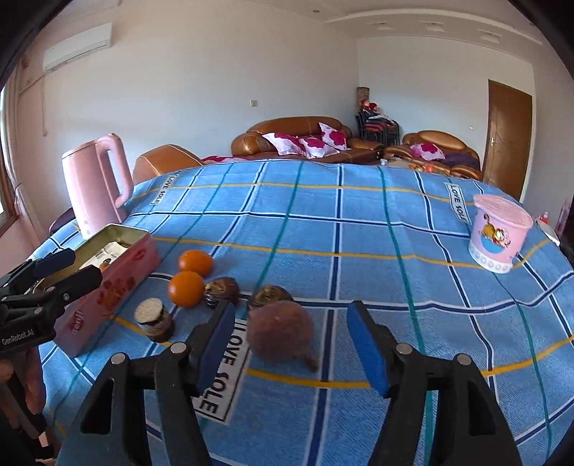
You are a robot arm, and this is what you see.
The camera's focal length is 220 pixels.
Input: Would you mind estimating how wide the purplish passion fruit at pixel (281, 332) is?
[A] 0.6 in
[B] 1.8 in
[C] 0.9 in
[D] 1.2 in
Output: [B] 1.8 in
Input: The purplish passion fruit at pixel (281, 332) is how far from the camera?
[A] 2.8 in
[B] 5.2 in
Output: [B] 5.2 in
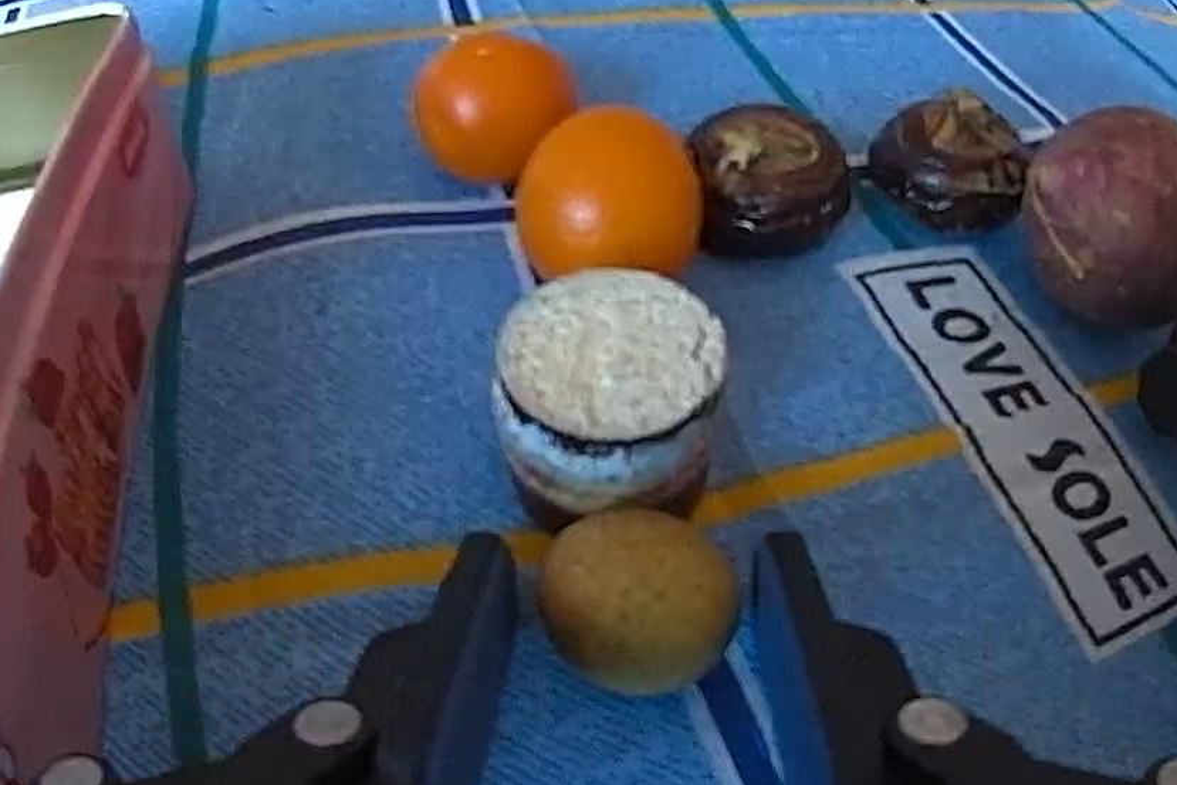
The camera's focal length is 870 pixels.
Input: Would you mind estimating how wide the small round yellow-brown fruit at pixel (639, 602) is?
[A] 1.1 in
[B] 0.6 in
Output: [A] 1.1 in
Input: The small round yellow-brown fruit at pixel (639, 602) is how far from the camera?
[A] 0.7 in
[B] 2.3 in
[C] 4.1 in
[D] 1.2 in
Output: [C] 4.1 in
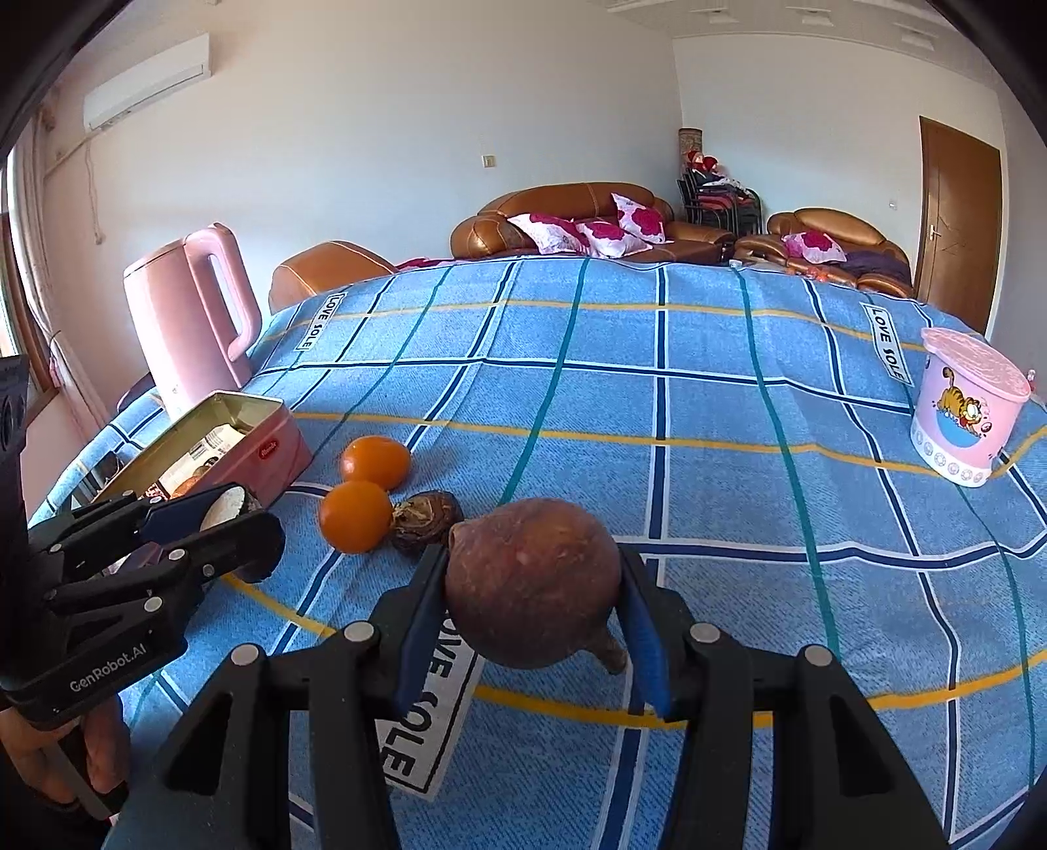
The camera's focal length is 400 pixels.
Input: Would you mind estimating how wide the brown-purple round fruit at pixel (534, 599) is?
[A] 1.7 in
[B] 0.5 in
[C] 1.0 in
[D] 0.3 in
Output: [A] 1.7 in
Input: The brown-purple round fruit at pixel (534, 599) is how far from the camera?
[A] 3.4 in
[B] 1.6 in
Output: [A] 3.4 in
